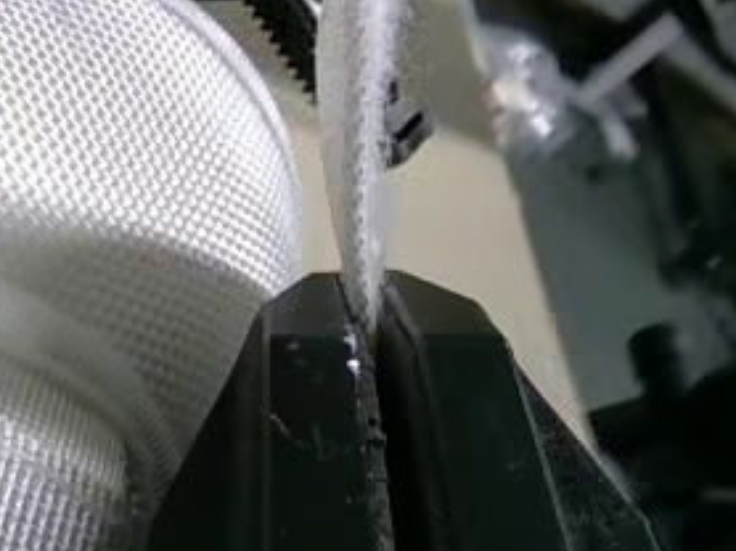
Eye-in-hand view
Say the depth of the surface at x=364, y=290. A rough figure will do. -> 4 in
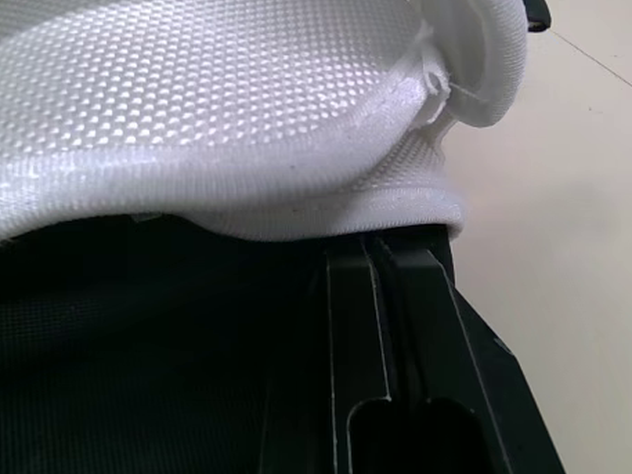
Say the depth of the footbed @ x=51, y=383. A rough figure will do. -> 3 in
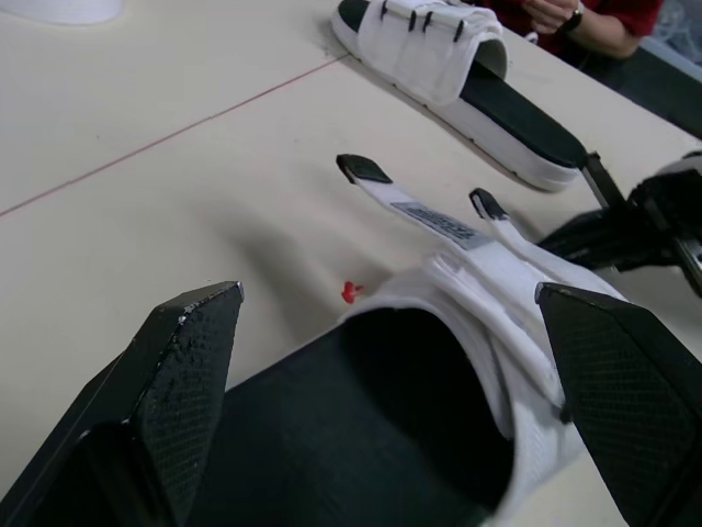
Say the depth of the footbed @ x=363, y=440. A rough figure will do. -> 6 in
